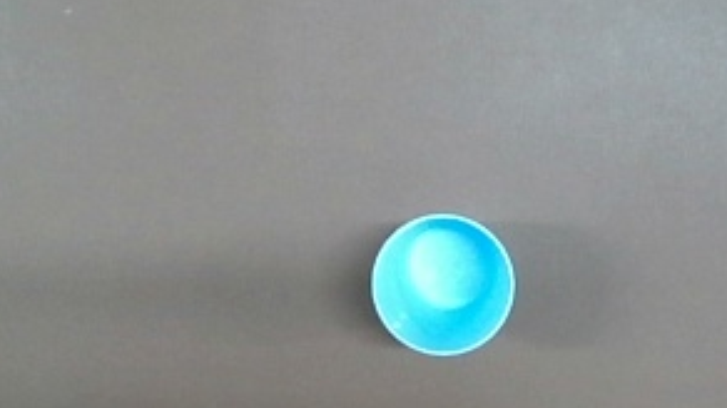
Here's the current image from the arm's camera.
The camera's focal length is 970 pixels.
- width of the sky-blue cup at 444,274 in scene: 8 centimeters
